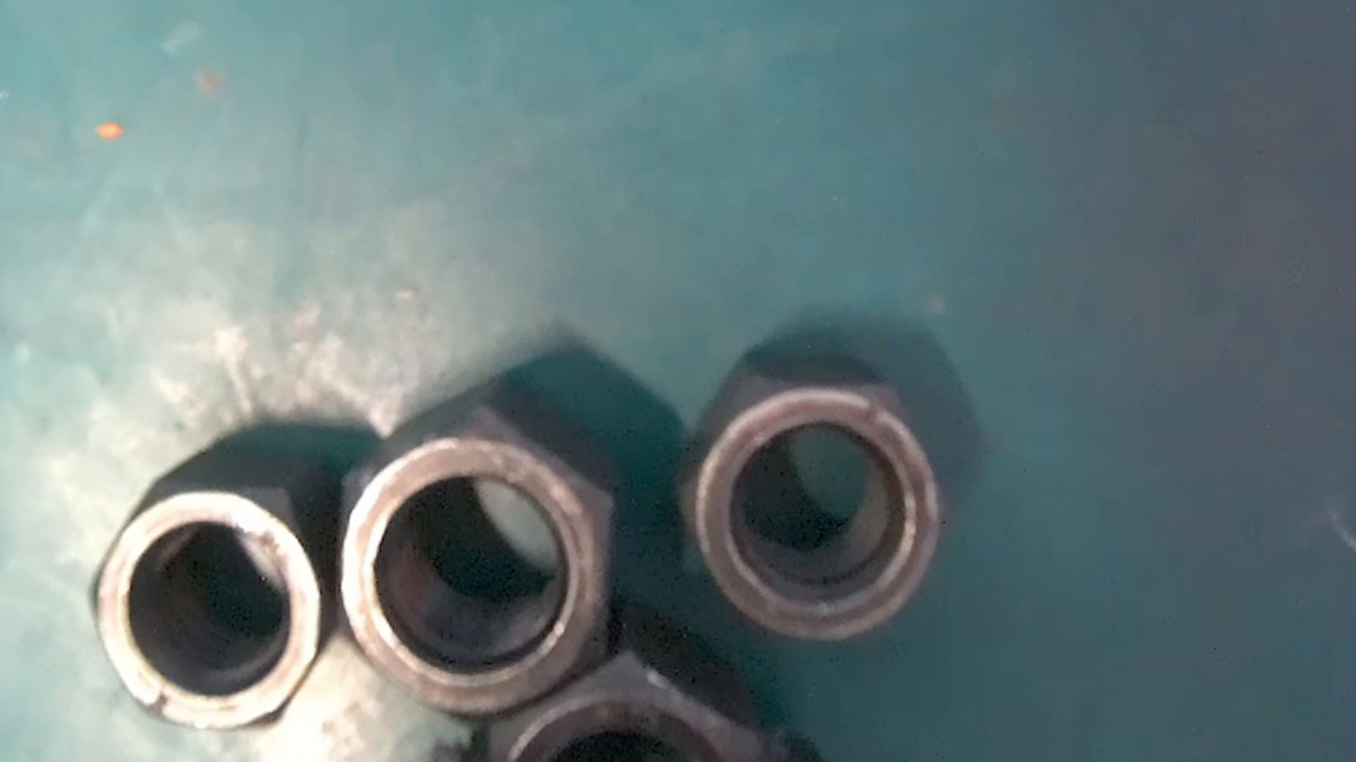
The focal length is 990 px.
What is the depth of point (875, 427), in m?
0.083
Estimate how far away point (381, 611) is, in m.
0.085
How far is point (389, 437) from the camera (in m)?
0.091
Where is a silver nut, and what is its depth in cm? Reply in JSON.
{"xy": [811, 500], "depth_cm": 9.3}
